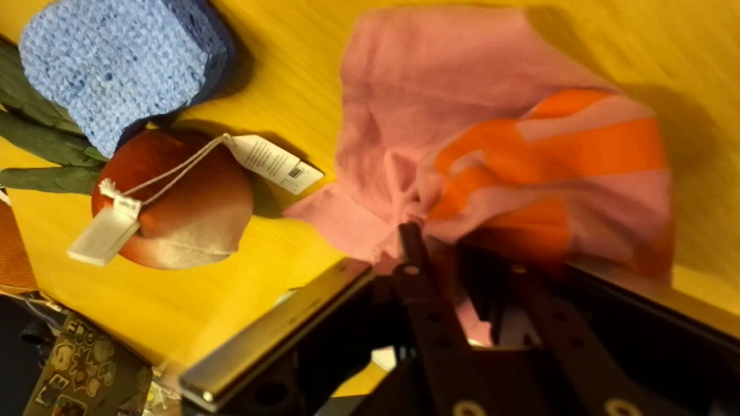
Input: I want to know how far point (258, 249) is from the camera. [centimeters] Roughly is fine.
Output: 34 centimetres
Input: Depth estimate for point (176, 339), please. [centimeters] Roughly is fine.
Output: 68 centimetres
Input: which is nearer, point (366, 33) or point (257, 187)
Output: Point (366, 33)
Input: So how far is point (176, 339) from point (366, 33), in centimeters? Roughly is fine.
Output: 67 centimetres
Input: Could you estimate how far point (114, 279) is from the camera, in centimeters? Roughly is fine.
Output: 53 centimetres
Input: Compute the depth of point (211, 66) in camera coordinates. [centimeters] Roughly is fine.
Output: 17 centimetres
